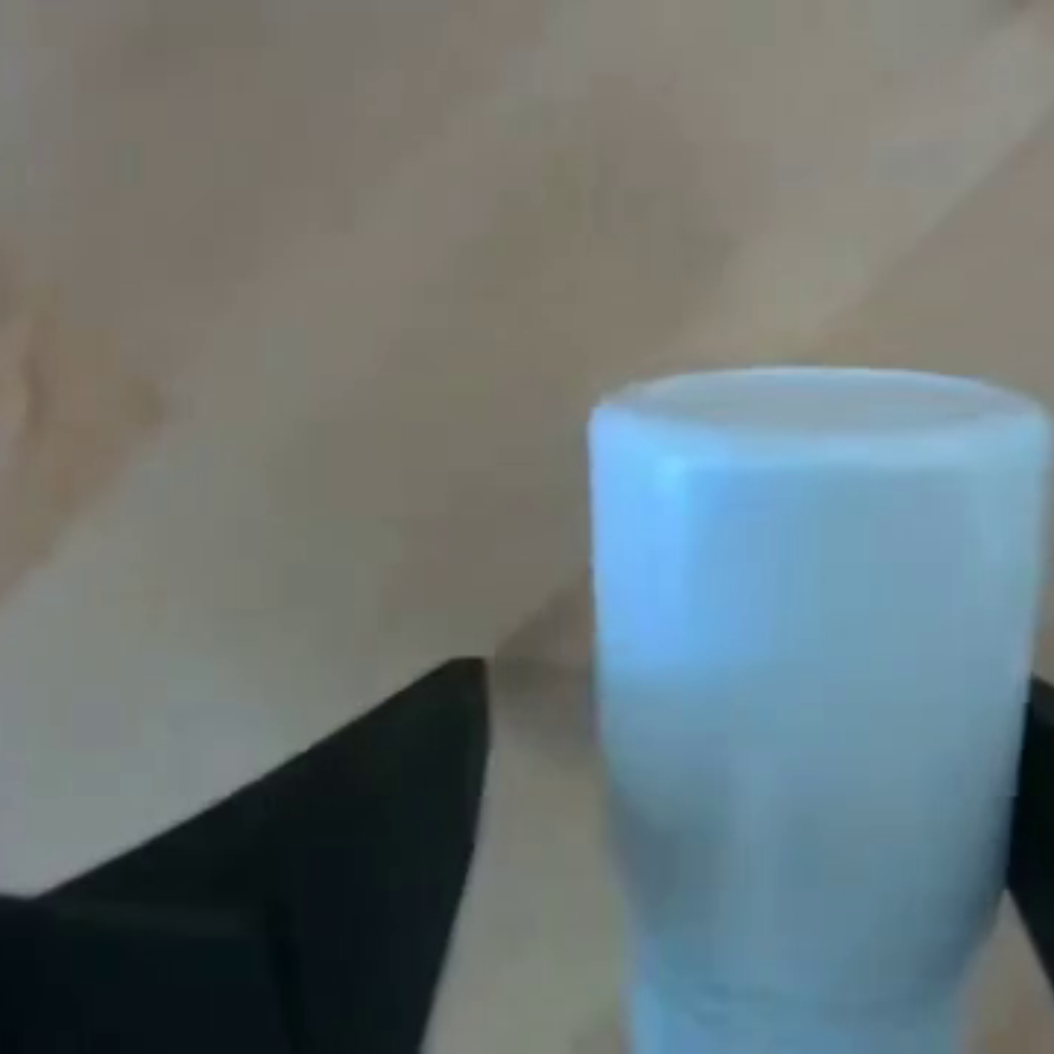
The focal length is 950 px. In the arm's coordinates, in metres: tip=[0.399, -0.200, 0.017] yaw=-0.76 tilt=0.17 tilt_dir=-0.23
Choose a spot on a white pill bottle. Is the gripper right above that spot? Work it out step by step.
White pill bottle: at (815, 674)
Going straight down, the gripper lands at: (731, 702)
Error right in the image ≈ -0.002 m
Error up in the image ≈ 0.018 m
Image right, in the arm's axes = (cos(yaw), sin(yaw)) = (cos(-0.76), sin(-0.76)) = (0.725, -0.689)
Image up, in the arm's axes = (-sin(yaw), cos(yaw)) = (0.689, 0.725)
Move = error right · image right + error up · image up = -0.002 · (0.725, -0.689) + 0.018 · (0.689, 0.725) = (0.011, 0.014) m
New position = tip + move = (0.399, -0.200) + (0.011, 0.014) = (0.410, -0.186) m
Length of the move = √(0.011² + 0.014²) = 0.018 m
Lined up (within 0.02 m)? 0.018 < 0.02, so yes
